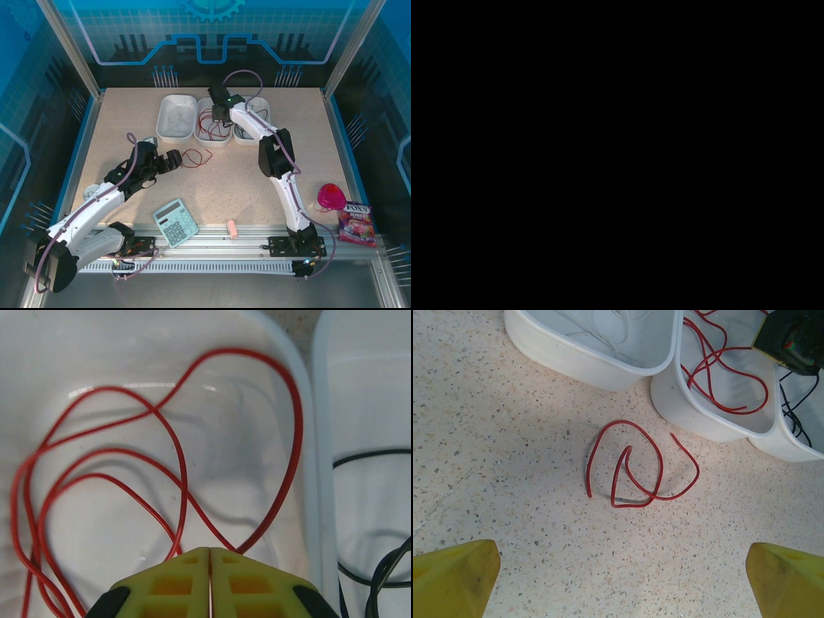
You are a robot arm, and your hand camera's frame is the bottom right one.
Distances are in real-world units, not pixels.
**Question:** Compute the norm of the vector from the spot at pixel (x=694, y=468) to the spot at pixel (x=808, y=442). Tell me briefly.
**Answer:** ~24.9 cm

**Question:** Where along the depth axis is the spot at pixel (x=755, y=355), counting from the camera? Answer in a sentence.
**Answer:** I'd say 35.7 cm.

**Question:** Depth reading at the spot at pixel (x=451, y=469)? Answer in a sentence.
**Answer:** Its depth is about 19.3 cm.

